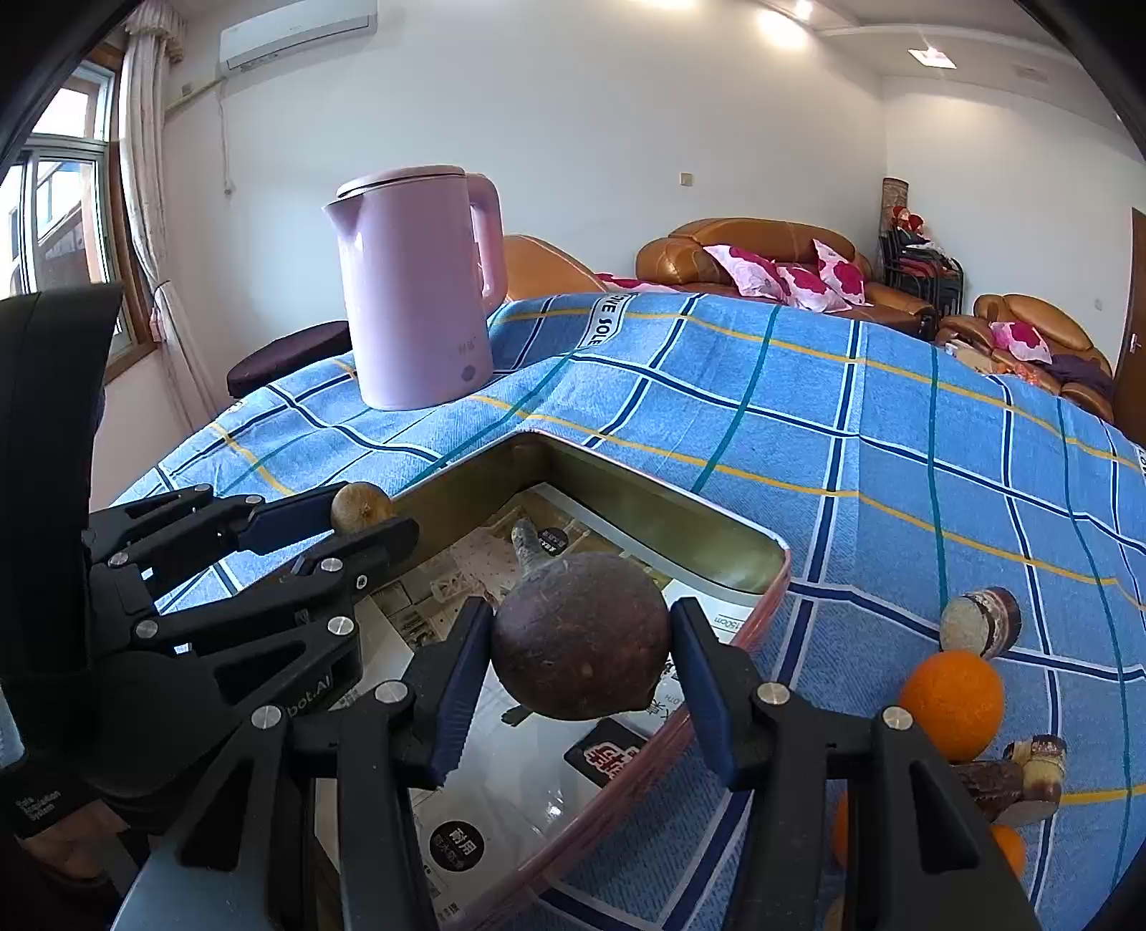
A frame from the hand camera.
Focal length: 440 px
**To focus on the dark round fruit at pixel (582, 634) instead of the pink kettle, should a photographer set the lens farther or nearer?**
Nearer

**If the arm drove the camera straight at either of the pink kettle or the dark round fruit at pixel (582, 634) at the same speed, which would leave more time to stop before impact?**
The pink kettle

